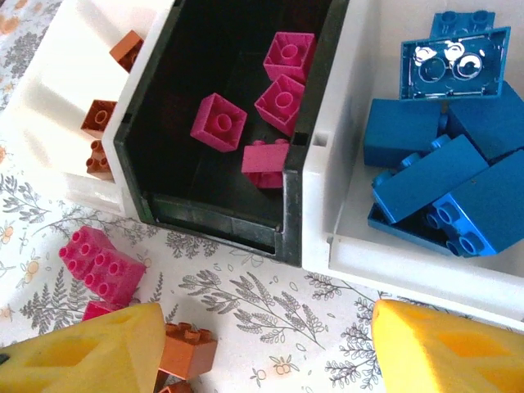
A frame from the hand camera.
> how wide the pink brick seen at (219, 123) is?
Around 3.6 centimeters
> Need the closer of the white tray seen at (341, 247) and the pink brick seen at (219, 123) to the camera.
The white tray
> From where this photo was taken, how far away is the orange brick seen at (124, 52)?
Around 29.0 centimeters
> How far off is the orange brick seen at (124, 52) from the pink brick seen at (219, 123)?
Around 13.2 centimeters
